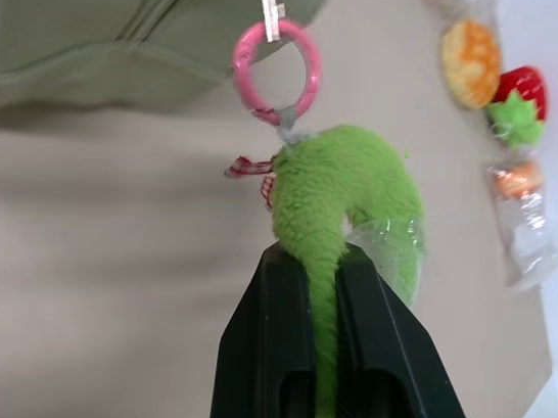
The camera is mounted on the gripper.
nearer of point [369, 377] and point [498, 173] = point [369, 377]
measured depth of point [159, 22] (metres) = 0.128
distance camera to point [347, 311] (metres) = 0.069
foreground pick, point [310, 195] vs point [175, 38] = point [310, 195]
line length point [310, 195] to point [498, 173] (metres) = 0.486
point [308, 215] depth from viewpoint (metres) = 0.084
